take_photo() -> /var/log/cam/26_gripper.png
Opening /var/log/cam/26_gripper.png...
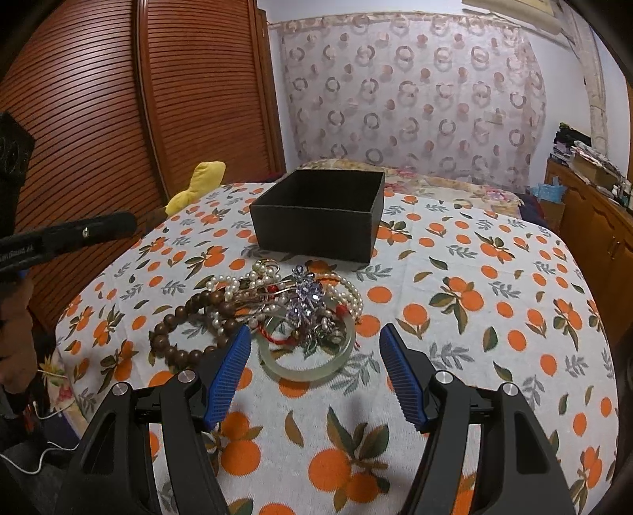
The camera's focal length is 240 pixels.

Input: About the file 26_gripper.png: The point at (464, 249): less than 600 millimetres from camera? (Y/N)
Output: Y.
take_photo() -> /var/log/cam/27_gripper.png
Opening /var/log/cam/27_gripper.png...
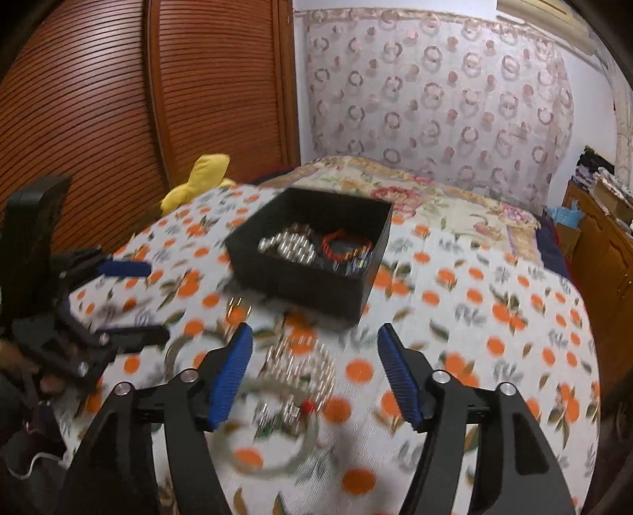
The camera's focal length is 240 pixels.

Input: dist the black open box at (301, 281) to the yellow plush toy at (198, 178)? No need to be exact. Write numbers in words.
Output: Five hundred thirty-eight millimetres.
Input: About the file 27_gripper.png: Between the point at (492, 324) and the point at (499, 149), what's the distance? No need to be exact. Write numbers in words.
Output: One thousand nine hundred thirty-six millimetres.
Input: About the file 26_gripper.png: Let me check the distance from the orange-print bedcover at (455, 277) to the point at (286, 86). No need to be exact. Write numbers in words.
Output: Two thousand three hundred ninety millimetres.
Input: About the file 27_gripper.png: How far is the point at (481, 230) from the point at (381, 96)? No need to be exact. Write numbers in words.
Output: One thousand four hundred forty-seven millimetres.
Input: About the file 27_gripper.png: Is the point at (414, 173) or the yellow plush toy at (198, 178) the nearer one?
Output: The yellow plush toy at (198, 178).
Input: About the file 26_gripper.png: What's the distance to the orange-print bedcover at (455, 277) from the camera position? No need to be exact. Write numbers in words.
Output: Two hundred eleven millimetres.
